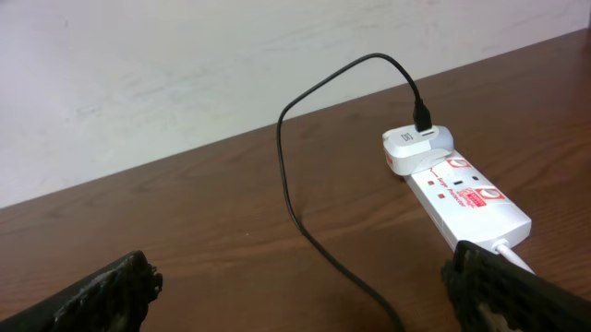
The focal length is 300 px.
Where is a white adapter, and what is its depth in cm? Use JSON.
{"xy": [416, 148], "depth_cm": 31.6}
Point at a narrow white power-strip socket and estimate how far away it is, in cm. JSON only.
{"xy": [475, 215], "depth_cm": 25.6}
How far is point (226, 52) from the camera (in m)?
0.536
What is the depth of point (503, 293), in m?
0.072
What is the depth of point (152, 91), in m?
0.564
